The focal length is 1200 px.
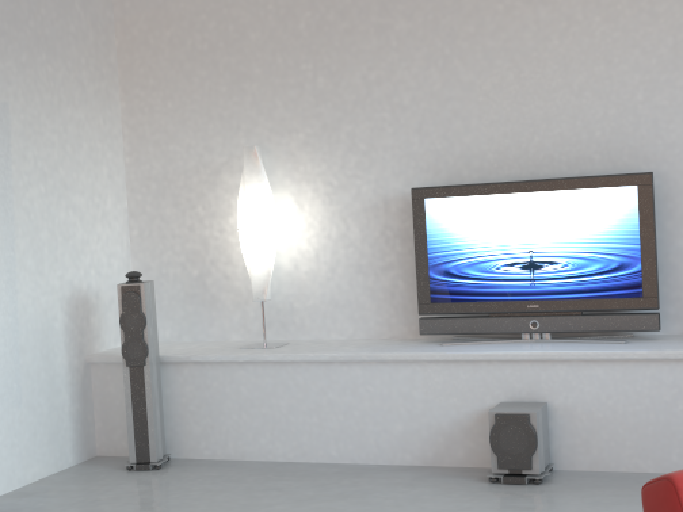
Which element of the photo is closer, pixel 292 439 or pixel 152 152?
pixel 292 439

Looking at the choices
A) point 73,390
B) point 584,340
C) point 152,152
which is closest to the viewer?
point 584,340

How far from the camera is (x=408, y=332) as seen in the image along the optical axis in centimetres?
742

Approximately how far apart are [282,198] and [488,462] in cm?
215

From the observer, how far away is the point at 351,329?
24.8 feet

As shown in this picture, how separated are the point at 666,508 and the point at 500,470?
9.28 ft

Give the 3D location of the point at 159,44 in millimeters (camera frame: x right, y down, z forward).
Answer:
(-1203, -1399, 7881)

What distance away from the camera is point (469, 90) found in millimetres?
7183

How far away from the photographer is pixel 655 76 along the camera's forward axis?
6.82 metres

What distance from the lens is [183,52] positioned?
308 inches

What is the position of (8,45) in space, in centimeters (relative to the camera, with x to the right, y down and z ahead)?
(-193, -122, 687)

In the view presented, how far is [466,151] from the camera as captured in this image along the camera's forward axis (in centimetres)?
722

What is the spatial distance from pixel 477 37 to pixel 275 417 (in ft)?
8.35

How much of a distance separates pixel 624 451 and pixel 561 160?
1.71 meters

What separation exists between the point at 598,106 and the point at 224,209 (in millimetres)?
2442

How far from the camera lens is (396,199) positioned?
739 centimetres

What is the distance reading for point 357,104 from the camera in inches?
293

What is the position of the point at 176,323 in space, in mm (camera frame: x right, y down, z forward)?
(-1101, 448, 7974)

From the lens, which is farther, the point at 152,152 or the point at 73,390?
the point at 152,152

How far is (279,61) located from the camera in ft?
24.9

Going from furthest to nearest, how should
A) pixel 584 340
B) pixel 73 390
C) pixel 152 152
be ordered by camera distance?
pixel 152 152
pixel 73 390
pixel 584 340

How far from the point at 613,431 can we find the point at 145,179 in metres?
3.46

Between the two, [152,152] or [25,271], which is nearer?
[25,271]
